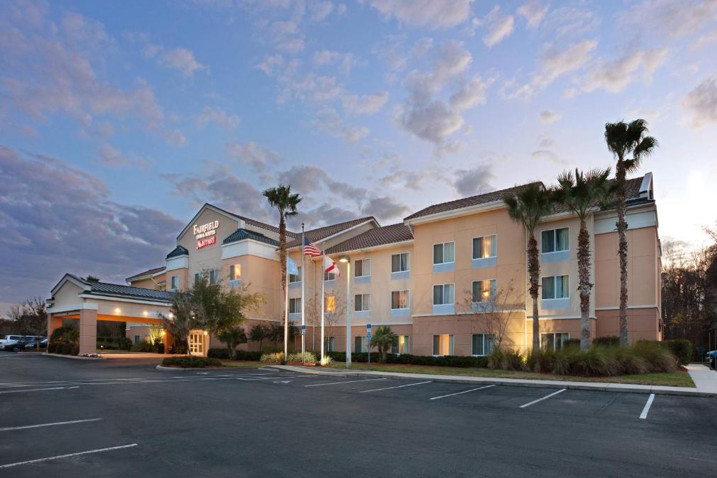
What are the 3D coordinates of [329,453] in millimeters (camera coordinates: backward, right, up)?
(-9027, -496, -3719)

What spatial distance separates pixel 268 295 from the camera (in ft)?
150

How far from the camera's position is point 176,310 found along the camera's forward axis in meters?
34.4

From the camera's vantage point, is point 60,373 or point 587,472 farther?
point 60,373

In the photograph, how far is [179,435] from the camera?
1040cm

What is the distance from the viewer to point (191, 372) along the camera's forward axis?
1105 inches

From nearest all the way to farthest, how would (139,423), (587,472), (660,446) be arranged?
(587,472)
(660,446)
(139,423)

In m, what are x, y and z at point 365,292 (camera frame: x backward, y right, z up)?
(-41.40, 0.53, -4.25)

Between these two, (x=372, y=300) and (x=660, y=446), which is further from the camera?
(x=372, y=300)

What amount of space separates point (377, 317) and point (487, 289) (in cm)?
1003

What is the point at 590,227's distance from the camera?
102ft

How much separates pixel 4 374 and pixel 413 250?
84.3ft

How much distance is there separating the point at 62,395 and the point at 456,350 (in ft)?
79.3

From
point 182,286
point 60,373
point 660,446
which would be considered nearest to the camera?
point 660,446

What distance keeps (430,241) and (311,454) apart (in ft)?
94.5

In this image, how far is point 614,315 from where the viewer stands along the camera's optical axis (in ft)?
99.5

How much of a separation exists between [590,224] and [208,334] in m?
27.2

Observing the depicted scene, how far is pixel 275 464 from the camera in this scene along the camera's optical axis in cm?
826

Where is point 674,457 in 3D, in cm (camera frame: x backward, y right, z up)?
(-897, 543, -376)

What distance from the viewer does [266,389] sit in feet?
63.4

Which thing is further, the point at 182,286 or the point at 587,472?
the point at 182,286

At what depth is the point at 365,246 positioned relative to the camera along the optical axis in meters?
41.0

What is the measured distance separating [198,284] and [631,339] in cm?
2713
